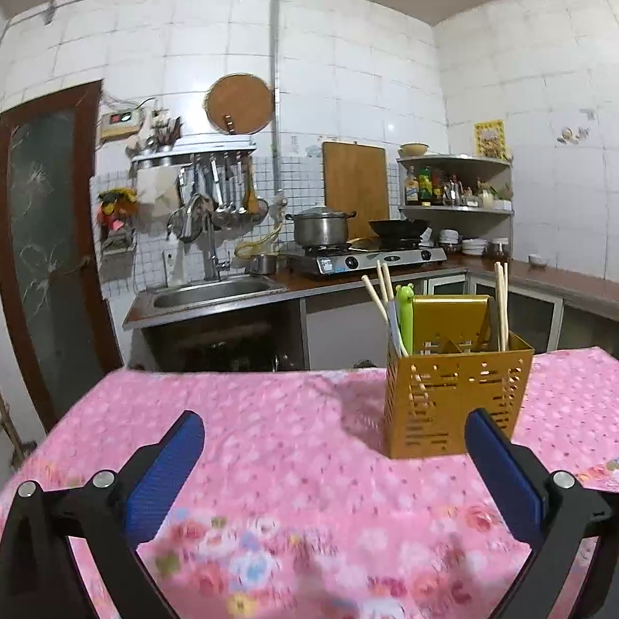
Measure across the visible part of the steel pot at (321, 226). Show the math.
Actual span ≈ 24.1 cm
Edges: (293, 230), (348, 226)
Apparent span = √((348 - 293)² + (230 - 226)²) = 55 px
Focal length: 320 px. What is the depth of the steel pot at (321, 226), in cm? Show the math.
Depth = focal length · actual span / apparent span = 320 · 24.1 / 55 = 140.2 cm
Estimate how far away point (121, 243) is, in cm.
109.7
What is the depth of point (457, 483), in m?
0.28
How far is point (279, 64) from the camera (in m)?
1.30
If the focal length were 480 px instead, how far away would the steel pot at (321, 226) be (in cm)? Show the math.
Depth = focal length · actual span / apparent span = 480 · 24.1 / 55 = 210.3 cm
